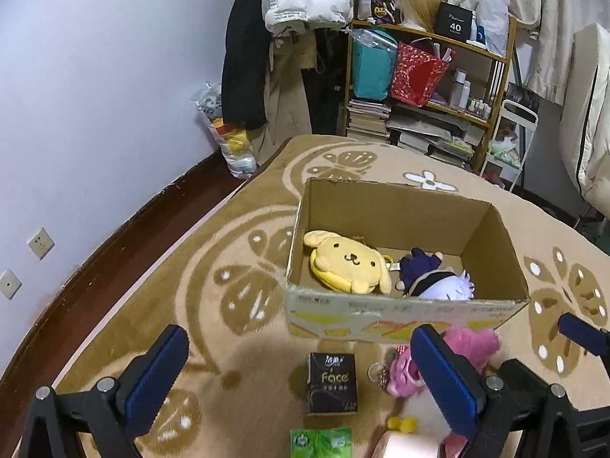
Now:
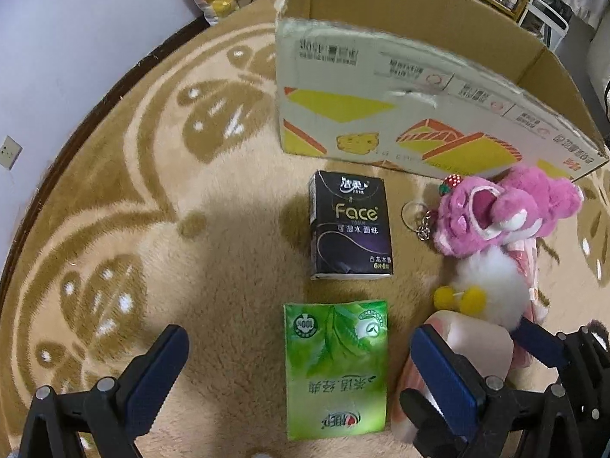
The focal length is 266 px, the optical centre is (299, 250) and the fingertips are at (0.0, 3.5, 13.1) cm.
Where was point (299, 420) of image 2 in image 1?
out of view
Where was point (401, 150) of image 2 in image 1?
[366, 333]
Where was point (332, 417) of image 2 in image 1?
out of view
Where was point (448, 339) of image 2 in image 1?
[385, 453]
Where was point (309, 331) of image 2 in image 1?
[304, 443]
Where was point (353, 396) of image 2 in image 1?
out of view
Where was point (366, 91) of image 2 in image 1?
[337, 313]
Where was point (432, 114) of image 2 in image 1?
[379, 319]
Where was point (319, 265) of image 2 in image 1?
[311, 408]
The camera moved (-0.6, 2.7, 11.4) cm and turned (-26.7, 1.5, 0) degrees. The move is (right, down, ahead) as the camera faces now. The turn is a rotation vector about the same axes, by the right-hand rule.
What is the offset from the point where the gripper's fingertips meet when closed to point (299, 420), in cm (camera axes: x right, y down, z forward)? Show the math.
Same point in image 1: out of view, so can't triangulate
Depth by eye ≈ 11.5 cm
Right of the camera ≈ 0.0 cm
Down from the camera ≈ 8.6 cm
From the fingertips = (right, down, depth) − fingertips = (0.0, 8.6, 11.5) − (0.0, 3.5, 13.1) = (0.0, 5.1, -1.6) cm
Between the fingers? no
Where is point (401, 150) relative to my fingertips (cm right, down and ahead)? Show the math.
Same point in image 1: (366, 333)
Lens distortion: too large to triangulate
Depth by eye ≈ 15.8 cm
Right of the camera ≈ 6.7 cm
Down from the camera ≈ -6.7 cm
From the fingertips = (right, down, depth) − fingertips = (6.7, -6.7, 15.8) − (0.0, 3.5, 13.1) = (6.7, -10.2, 2.7) cm
Between the fingers? no
